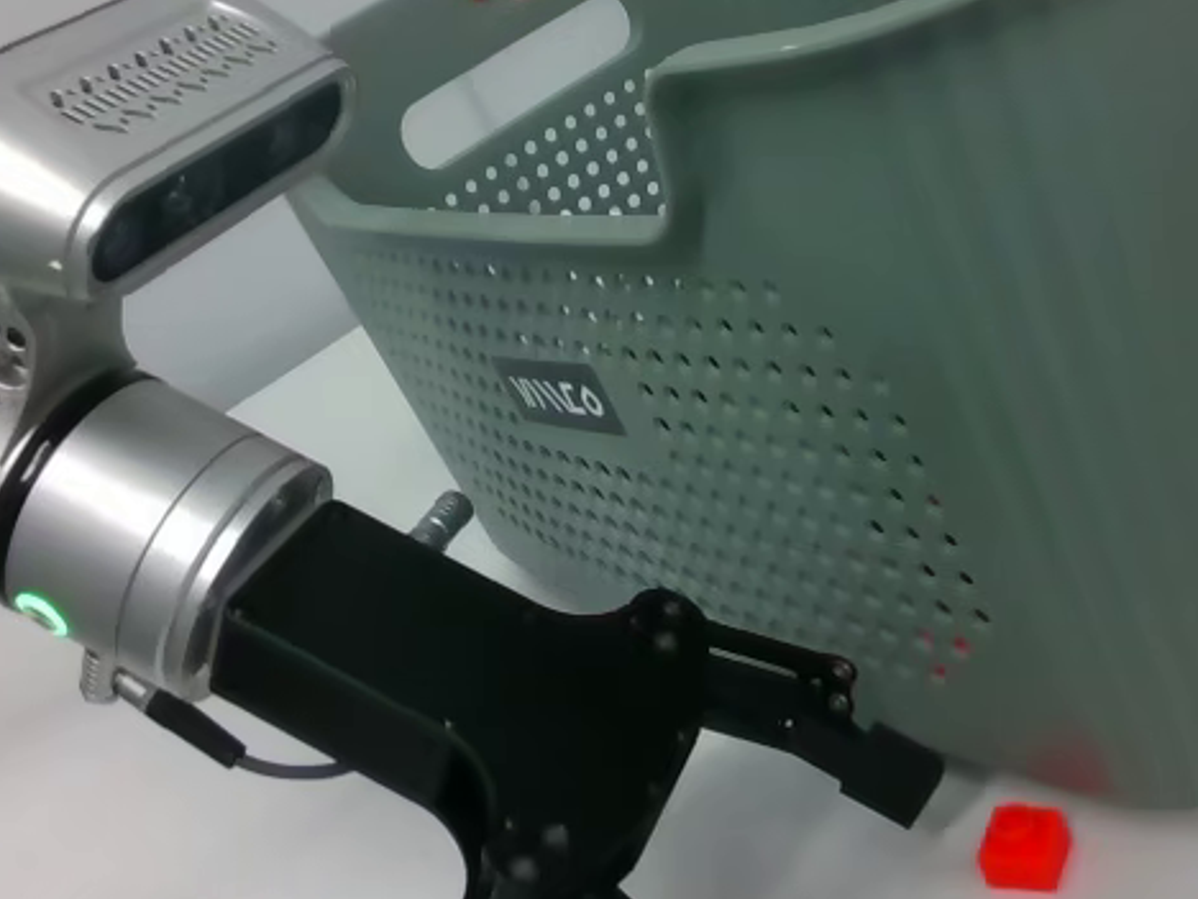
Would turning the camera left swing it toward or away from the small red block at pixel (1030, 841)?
away from
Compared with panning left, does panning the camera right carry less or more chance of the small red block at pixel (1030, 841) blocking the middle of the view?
more
